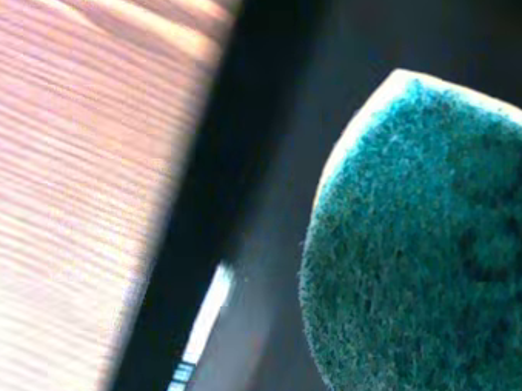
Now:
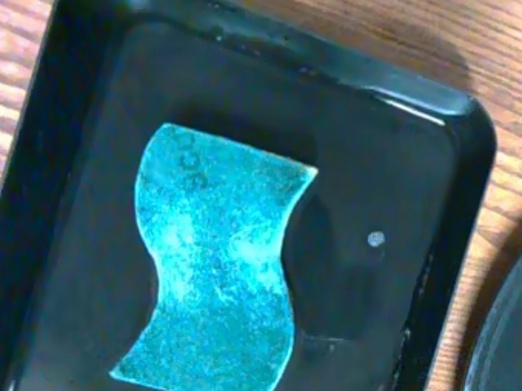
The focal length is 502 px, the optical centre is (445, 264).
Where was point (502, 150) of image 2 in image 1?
out of view
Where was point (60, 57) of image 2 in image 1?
out of view
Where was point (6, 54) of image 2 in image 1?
out of view
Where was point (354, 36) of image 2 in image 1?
out of view
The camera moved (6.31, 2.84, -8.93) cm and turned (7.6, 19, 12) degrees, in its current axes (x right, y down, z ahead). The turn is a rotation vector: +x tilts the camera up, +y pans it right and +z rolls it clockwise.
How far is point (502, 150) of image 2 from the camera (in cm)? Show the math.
Match in image 1: out of view, so can't triangulate
Depth ≈ 28.4 cm
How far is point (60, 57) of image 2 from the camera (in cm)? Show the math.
Match in image 1: out of view, so can't triangulate
Depth ≈ 19.7 cm
